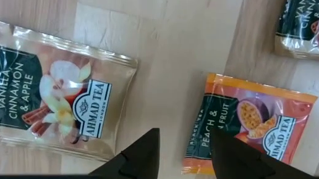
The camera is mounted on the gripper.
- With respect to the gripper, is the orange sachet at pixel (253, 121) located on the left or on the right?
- Looks like right.
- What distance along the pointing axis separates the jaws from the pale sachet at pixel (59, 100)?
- The pale sachet at pixel (59, 100): 1.0 cm.
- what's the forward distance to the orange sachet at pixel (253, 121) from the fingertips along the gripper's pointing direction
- The orange sachet at pixel (253, 121): 2.2 cm.
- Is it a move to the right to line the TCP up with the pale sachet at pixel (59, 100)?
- no
